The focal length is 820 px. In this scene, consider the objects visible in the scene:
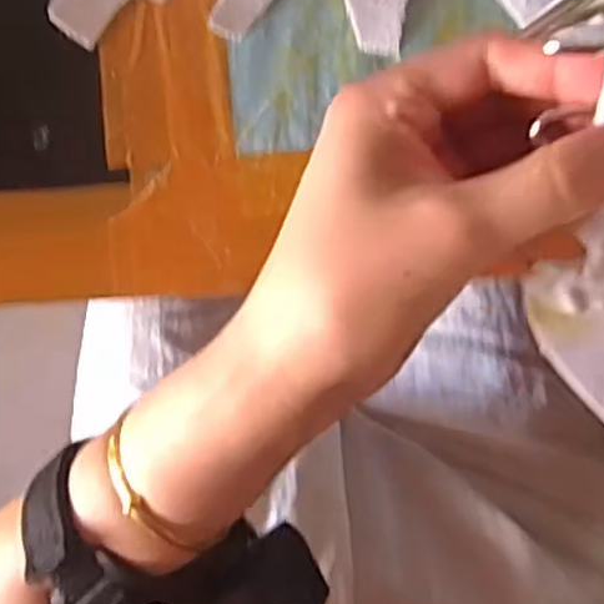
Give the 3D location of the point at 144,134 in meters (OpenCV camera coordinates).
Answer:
(-0.061, -0.065, 0.311)

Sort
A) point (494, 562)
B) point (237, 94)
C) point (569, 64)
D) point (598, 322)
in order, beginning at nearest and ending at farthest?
point (569, 64) < point (598, 322) < point (237, 94) < point (494, 562)

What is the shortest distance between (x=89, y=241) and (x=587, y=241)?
180mm

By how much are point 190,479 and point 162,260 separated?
9.3 cm

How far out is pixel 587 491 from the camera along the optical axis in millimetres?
470

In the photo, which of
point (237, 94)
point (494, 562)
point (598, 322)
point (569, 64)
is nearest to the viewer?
point (569, 64)

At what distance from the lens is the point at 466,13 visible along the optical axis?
0.987 ft

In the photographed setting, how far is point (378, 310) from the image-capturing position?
0.719ft

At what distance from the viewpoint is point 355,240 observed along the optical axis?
22.1 centimetres

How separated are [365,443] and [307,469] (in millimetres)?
42

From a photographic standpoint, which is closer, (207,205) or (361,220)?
(361,220)

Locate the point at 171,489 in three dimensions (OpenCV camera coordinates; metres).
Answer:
(-0.040, 0.056, 0.255)

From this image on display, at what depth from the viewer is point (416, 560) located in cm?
42.2

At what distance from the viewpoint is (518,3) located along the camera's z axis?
0.294m

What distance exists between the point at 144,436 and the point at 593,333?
0.138m

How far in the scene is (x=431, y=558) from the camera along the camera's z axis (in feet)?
1.388

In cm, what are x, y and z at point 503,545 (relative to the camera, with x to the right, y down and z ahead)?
(9.7, 11.7, 42.2)

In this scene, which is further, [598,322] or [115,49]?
[115,49]

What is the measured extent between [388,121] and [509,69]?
0.036 m

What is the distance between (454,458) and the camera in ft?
1.564

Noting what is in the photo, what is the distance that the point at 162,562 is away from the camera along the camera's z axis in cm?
27.5

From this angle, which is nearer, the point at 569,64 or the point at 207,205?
the point at 569,64

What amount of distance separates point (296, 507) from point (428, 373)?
0.118m
